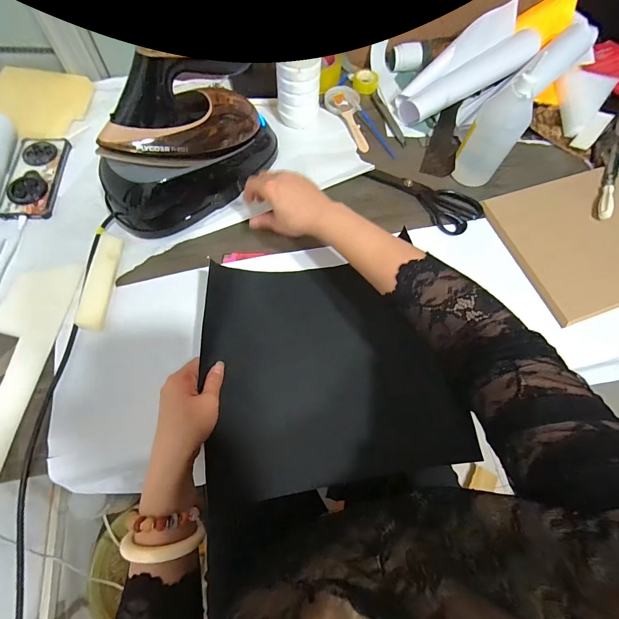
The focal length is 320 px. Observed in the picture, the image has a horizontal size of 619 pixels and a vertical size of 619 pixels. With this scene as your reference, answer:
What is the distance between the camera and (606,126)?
63.2 centimetres

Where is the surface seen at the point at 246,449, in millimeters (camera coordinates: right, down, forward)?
(-78, 173, 399)

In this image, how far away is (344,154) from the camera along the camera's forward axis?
0.599 m

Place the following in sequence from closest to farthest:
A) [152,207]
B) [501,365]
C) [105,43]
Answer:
1. [501,365]
2. [152,207]
3. [105,43]

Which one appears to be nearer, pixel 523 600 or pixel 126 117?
pixel 523 600

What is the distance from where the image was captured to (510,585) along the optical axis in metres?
0.191

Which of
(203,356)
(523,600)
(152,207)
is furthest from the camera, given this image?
(152,207)

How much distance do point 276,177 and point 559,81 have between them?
684 millimetres

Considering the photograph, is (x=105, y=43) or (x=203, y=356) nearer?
(x=203, y=356)

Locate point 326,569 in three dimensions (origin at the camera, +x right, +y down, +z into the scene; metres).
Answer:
(0.014, 0.212, 0.263)

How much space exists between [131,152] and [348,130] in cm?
39.4

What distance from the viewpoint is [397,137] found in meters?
0.628

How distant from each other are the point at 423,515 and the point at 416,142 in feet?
2.042

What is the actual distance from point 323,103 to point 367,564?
732mm

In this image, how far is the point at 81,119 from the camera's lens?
1.989ft

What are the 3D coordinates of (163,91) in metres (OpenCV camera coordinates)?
(-0.192, -0.286, 0.423)

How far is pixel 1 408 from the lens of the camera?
1.272ft

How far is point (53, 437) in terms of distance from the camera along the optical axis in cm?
39.6

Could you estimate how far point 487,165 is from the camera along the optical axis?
547 mm

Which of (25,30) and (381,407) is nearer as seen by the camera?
(381,407)

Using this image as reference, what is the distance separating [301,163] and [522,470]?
1.811ft

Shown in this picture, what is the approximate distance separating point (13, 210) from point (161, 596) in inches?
22.76

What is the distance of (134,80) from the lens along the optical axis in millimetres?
395
